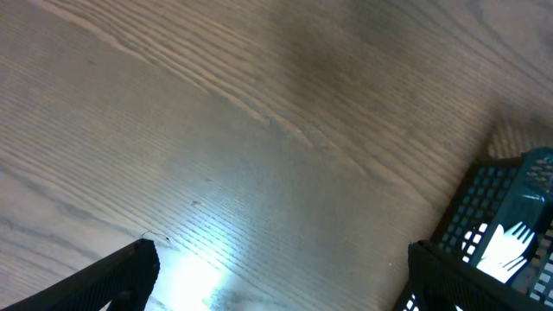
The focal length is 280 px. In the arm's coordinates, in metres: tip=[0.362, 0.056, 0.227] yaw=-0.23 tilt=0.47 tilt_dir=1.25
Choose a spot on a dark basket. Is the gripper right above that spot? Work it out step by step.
Dark basket: pixel (504, 195)
Where the gripper would land: (268, 187)
Gap right in the image: about 0.220 m
Gap up in the image: about 0.000 m
Image right, in the arm's axes = (cos(yaw), sin(yaw)) = (cos(-0.23), sin(-0.23)) = (0.974, -0.228)
Image up, in the arm's axes = (-sin(yaw), cos(yaw)) = (0.228, 0.974)
Move = gap right * image right + gap up * image up = 0.220 * (0.974, -0.228) + 0.000 * (0.228, 0.974) = (0.214, -0.050) m
Target = tip + move = (0.362, 0.056) + (0.214, -0.050) = (0.576, 0.006) m
Distance to move = sqrt(0.214^2 + (-0.050)^2) = 0.220 m
Lined up (within 0.02 m)? 0.220 >= 0.02, so no
